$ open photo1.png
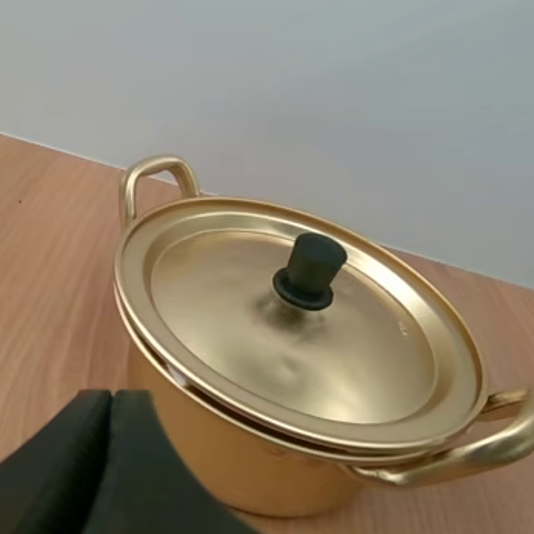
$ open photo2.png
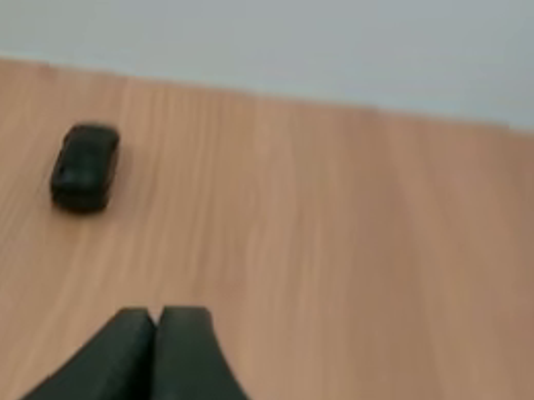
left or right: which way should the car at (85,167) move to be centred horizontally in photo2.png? right
